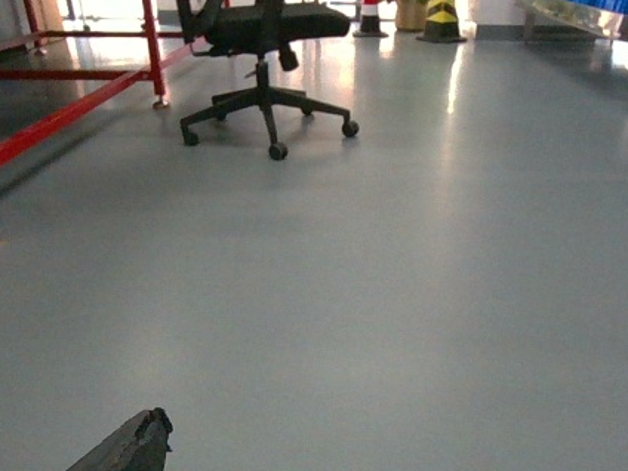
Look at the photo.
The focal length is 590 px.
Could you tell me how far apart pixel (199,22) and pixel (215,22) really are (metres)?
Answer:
0.054 m
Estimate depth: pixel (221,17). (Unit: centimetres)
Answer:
205.3 cm
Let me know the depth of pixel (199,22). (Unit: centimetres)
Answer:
201.9 cm
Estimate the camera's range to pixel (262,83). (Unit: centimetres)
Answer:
228.9 cm
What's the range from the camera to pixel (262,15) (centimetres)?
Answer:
200.3 cm
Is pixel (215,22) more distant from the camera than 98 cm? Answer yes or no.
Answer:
yes
